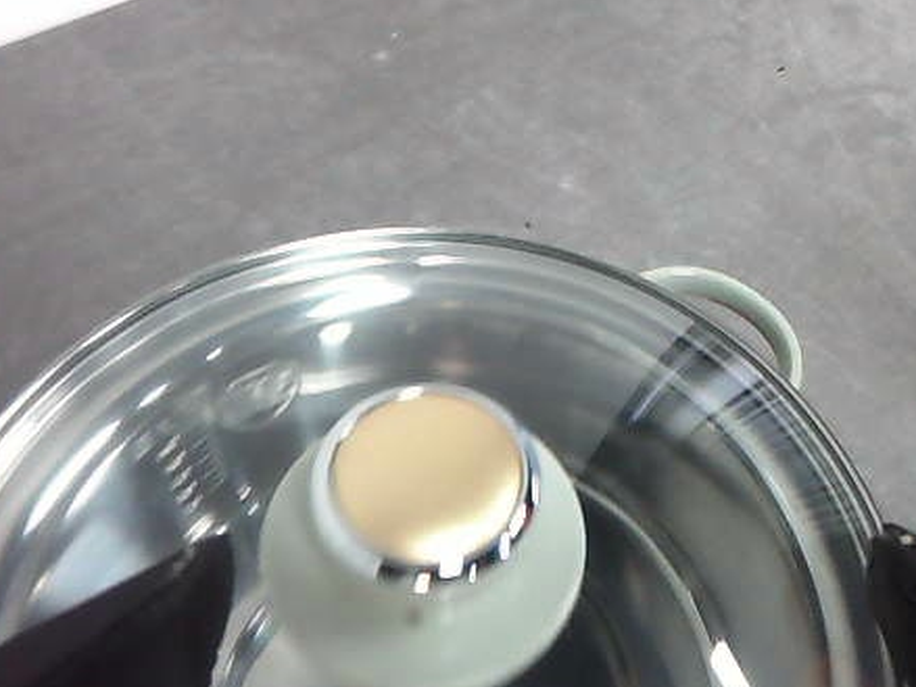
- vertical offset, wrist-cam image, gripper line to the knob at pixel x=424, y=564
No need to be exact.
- 3 cm down
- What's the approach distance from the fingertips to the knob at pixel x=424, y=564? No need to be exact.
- about 5 cm
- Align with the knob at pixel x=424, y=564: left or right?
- left
